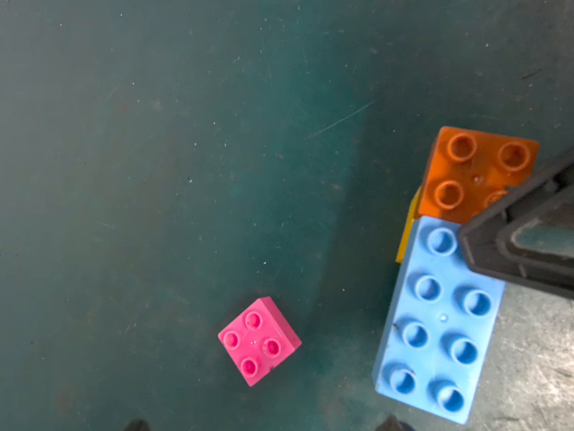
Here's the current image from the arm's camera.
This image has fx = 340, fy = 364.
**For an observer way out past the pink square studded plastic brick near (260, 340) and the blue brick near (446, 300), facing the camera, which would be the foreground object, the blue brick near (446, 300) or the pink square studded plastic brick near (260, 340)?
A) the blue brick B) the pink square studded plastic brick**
B) the pink square studded plastic brick

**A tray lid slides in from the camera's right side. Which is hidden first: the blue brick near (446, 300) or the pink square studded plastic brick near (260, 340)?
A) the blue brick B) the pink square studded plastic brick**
A) the blue brick

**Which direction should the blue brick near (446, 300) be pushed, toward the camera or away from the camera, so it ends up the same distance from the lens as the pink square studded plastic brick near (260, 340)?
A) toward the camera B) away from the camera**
B) away from the camera

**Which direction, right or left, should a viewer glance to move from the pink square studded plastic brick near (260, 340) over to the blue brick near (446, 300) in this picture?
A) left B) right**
B) right

